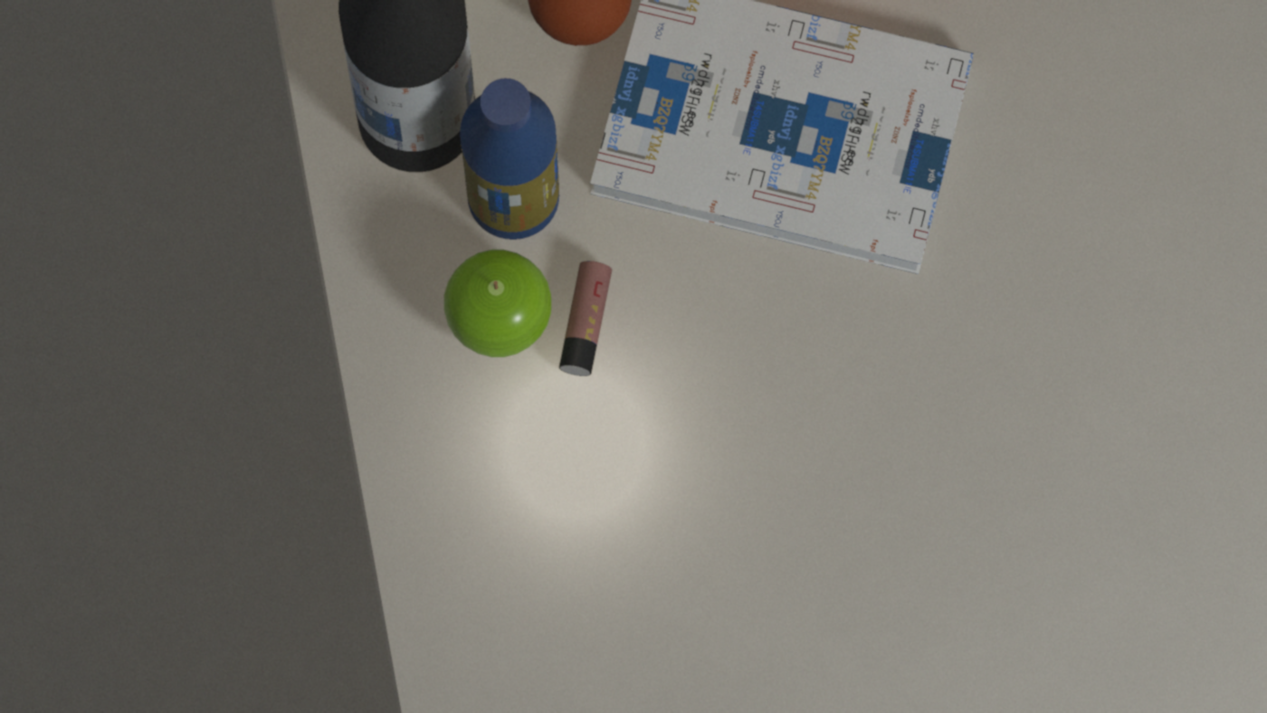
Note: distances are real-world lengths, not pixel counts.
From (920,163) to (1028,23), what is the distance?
5.02 inches

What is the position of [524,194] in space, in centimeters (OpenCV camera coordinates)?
(-6.7, -9.9, 267.3)

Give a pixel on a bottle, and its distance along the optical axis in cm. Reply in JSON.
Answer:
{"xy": [510, 160], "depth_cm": 262.7}

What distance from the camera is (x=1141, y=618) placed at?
2.676 meters

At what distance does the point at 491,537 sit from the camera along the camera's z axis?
2.692 metres

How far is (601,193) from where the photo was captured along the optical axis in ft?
9.042

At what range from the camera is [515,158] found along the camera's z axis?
2.626 meters

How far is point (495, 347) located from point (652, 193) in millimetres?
147

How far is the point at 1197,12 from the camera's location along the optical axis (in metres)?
2.795

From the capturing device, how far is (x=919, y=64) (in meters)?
2.762

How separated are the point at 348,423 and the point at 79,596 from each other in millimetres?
873

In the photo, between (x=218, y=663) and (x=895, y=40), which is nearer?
(x=895, y=40)

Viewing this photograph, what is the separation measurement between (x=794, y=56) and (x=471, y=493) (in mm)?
348

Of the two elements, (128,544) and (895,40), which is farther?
(128,544)

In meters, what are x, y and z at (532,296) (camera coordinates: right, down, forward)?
(-0.062, -0.037, 2.680)

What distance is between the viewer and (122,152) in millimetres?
3644

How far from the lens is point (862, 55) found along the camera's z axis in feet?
9.069
